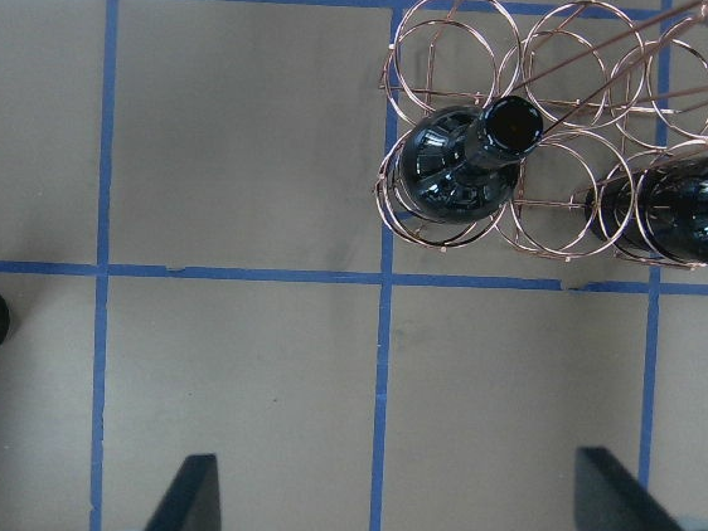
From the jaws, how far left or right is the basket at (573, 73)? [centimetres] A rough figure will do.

18 centimetres to the right

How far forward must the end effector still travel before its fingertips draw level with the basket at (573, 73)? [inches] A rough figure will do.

roughly 14 inches

